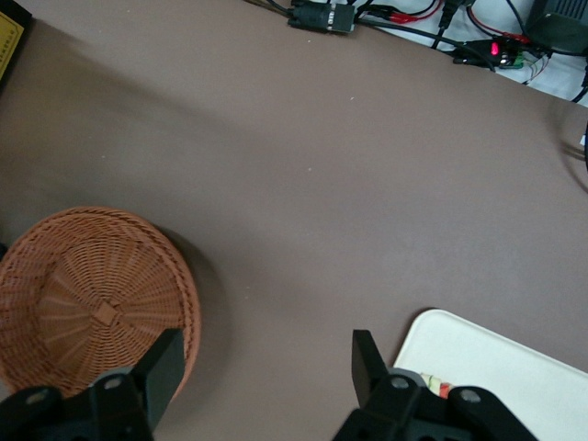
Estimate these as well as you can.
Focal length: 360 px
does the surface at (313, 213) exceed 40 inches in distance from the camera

Nope.

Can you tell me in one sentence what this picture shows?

A robot's two dark gripper fingers reach over a plain brownish-grey surface with a round woven basket, a white flat object with a rounded corner, and some wired electronics along the top edge.

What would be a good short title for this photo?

Robot gripper above a tabletop basket

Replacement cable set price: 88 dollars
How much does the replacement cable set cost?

88 dollars

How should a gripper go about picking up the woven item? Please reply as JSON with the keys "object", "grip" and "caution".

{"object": "woven basket", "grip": "pinch the rim with one finger inside and one outside", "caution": "squeeze gently so the weave is not crushed"}

